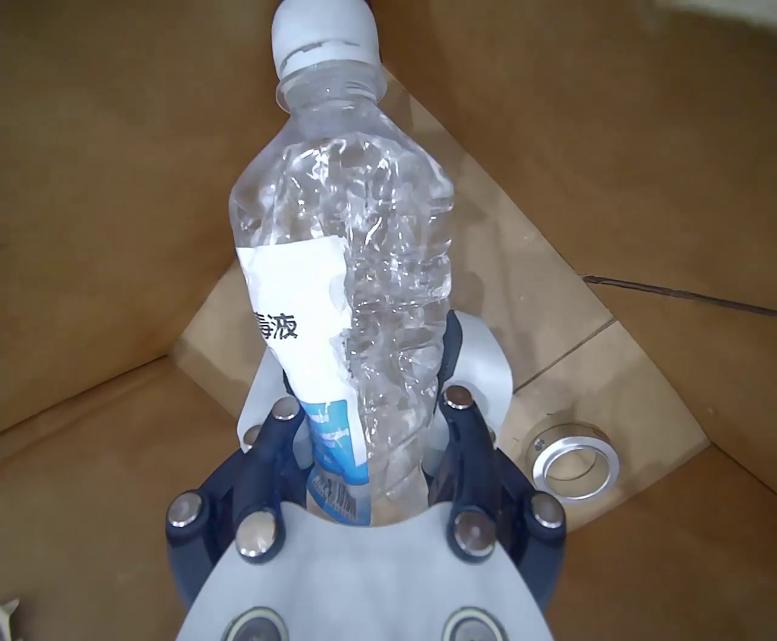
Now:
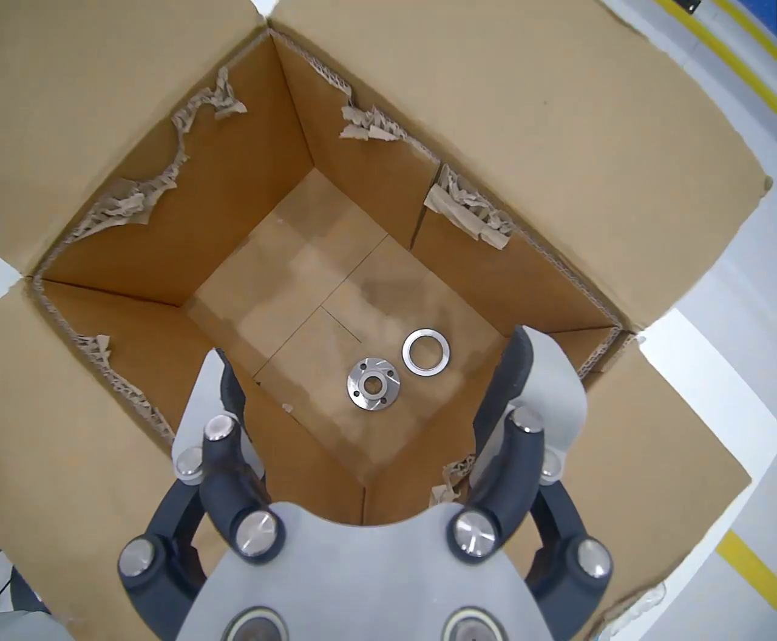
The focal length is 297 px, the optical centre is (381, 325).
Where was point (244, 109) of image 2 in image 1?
out of view
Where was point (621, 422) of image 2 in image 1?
out of view
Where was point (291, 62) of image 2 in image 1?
out of view
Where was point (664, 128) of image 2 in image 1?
out of view
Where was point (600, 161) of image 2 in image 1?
out of view
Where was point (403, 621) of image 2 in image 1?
moved
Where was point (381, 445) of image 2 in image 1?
hidden
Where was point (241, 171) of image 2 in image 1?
[196, 139]
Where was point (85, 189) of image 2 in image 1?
out of view
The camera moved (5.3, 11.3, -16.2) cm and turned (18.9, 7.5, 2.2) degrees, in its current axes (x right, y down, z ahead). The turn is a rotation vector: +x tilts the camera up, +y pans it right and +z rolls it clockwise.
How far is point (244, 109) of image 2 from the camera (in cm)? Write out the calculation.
Same point in image 1: out of view, so can't triangulate
Depth ~ 20.4 cm
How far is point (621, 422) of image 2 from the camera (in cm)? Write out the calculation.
Same point in image 1: out of view, so can't triangulate
Depth ~ 16.3 cm
